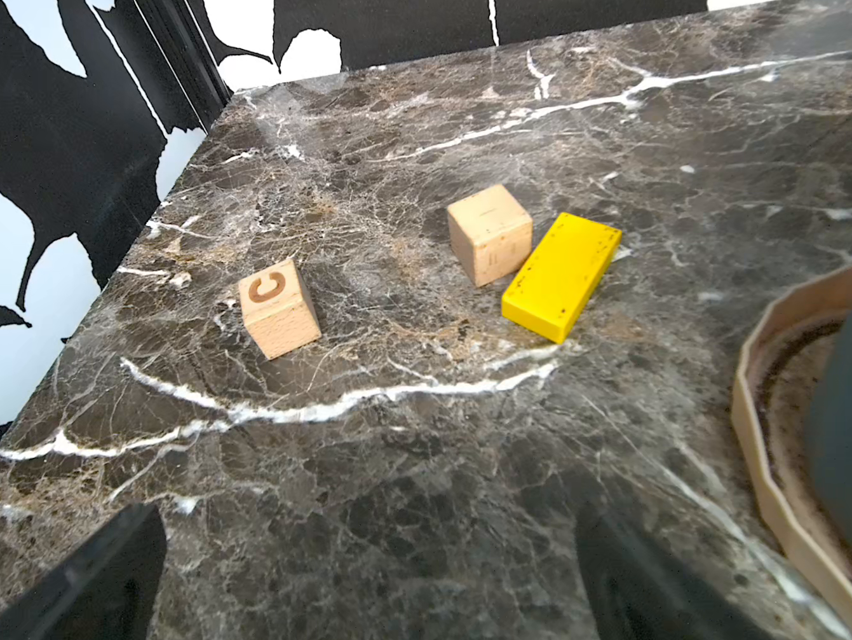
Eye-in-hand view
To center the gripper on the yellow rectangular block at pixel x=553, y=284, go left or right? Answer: Right
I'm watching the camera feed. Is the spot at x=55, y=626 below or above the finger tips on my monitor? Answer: Below
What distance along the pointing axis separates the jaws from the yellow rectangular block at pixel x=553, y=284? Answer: 101 mm
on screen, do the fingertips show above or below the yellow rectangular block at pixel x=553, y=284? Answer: Below
